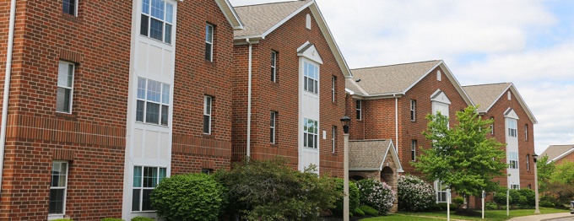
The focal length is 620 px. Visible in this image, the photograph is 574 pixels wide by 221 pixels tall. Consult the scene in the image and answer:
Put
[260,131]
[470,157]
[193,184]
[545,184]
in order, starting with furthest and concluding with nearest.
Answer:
[545,184] → [470,157] → [260,131] → [193,184]

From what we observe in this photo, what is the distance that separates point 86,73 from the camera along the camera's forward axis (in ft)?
60.6

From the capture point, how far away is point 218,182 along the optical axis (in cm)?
2219

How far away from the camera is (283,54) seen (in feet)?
96.2

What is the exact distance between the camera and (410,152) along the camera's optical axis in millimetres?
42031

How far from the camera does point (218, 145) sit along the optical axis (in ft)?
80.0

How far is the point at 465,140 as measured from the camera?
37156 mm

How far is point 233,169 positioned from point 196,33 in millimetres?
5367

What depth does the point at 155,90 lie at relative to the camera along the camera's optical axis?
69.5 ft

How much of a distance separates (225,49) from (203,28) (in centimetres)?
163

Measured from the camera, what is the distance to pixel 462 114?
3803cm

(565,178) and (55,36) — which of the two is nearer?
(55,36)

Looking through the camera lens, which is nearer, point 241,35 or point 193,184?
point 193,184

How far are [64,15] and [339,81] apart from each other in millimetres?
19383

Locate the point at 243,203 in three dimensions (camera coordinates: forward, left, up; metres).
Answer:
(22.58, 1.59, -3.40)

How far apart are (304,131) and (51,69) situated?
50.6 ft

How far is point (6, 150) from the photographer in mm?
16141

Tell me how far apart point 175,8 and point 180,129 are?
4.37 metres

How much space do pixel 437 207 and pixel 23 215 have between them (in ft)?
98.6

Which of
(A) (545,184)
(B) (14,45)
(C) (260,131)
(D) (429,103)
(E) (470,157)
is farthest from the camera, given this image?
(A) (545,184)

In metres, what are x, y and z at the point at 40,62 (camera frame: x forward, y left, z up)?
(17.02, 6.77, 1.31)

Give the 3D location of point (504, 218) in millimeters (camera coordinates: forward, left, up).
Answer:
(37469, -13166, -6519)
